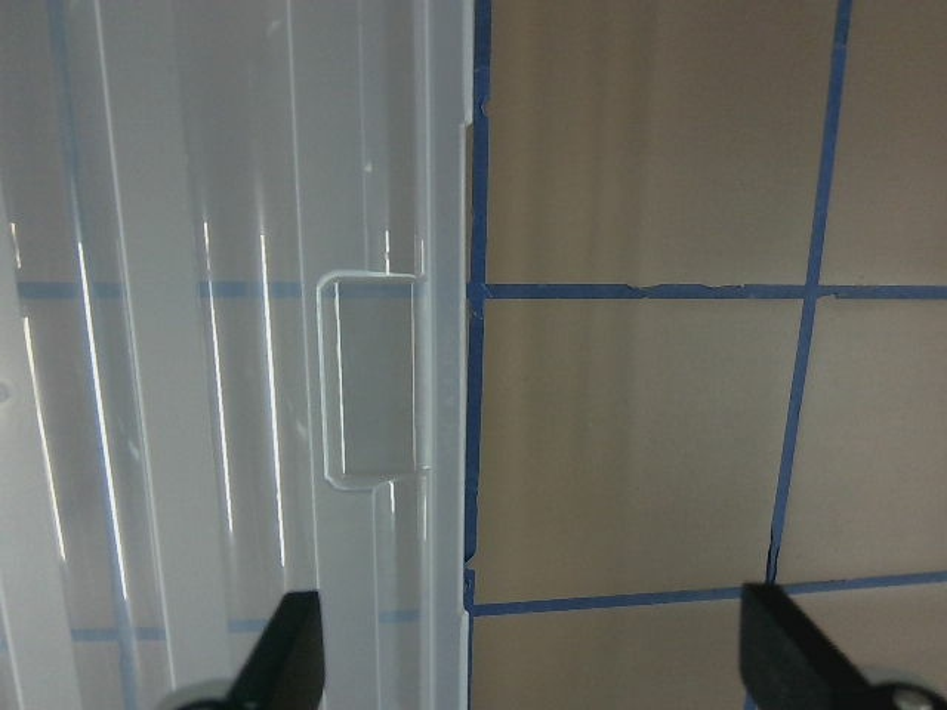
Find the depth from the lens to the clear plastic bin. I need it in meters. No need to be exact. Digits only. 0.43
